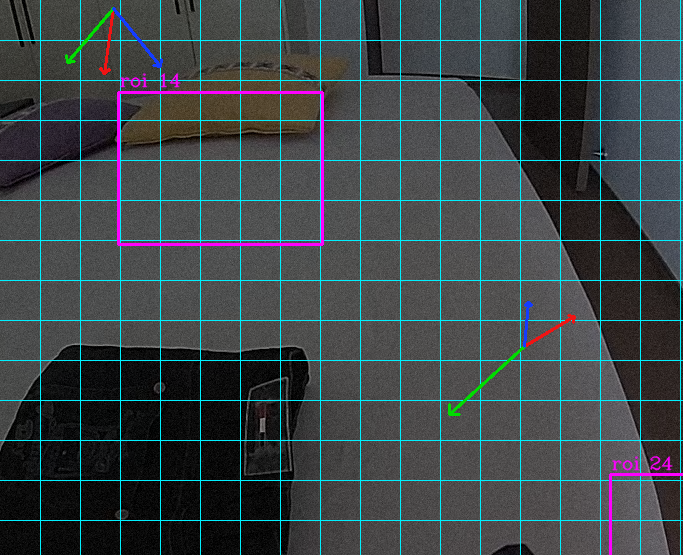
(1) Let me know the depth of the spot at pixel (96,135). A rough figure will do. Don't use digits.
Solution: One hundred sixteen centimetres
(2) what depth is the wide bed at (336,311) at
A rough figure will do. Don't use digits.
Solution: Sixty-four centimetres
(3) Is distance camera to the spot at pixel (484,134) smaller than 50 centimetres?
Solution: No
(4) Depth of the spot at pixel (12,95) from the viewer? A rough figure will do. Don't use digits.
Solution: Two hundred eleven centimetres
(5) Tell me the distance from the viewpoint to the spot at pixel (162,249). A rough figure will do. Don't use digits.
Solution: Seventy-eight centimetres
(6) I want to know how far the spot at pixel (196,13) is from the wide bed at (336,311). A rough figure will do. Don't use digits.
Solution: One hundred eighty-one centimetres
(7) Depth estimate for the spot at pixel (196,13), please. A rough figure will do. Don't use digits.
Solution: Two hundred two centimetres
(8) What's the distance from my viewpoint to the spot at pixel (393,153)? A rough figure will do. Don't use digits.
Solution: One hundred six centimetres
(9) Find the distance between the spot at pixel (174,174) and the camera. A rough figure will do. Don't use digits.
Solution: One hundred one centimetres
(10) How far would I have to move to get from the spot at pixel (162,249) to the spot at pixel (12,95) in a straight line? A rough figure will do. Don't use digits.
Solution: One hundred ninety centimetres
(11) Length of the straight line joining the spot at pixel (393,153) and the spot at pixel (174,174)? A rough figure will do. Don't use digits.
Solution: Forty centimetres
